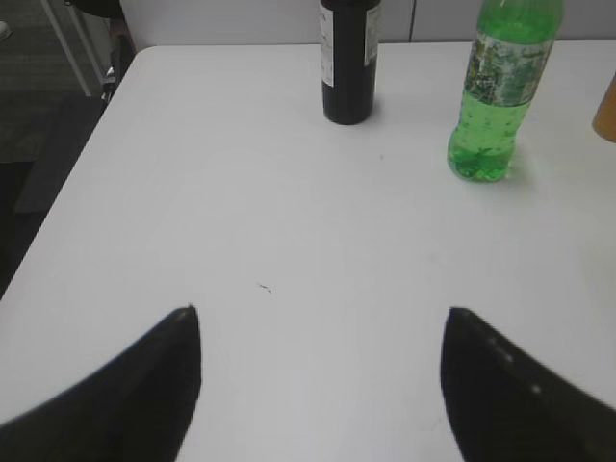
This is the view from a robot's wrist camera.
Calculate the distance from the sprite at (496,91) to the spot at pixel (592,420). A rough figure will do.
35 centimetres

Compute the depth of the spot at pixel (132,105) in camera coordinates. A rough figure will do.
54 centimetres

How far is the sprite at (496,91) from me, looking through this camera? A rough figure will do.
38 centimetres

